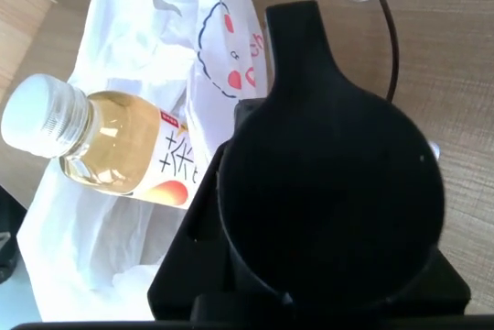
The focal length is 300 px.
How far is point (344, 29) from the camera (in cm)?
29.4
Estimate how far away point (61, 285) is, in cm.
26.7
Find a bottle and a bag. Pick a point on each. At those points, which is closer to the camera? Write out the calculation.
Bottle: at (118, 142), depth: about 17.1 cm
Bag: at (143, 47), depth: about 28.1 cm
Depths: 17.1 < 28.1
Closer: bottle
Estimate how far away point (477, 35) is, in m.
0.241
